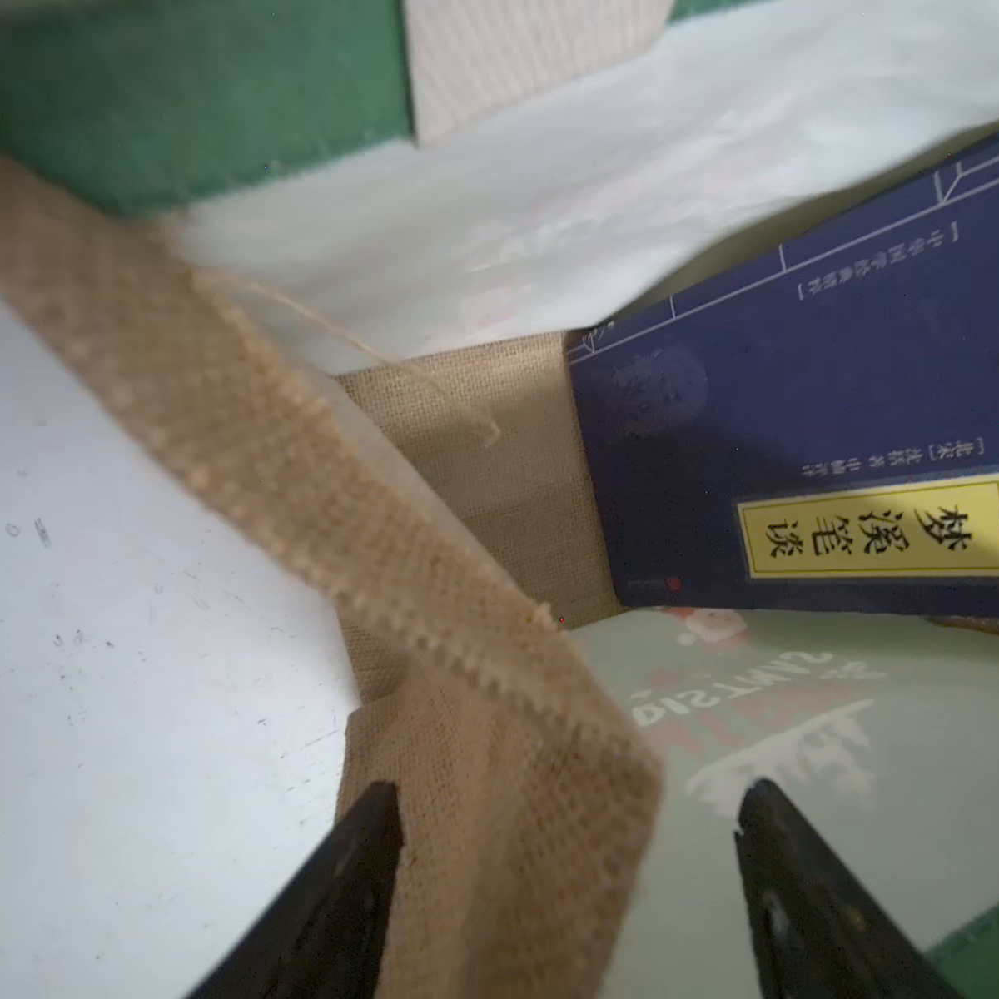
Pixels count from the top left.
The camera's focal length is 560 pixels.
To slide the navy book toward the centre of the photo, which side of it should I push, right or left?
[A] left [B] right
[B]
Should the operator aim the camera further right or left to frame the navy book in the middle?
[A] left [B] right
[B]
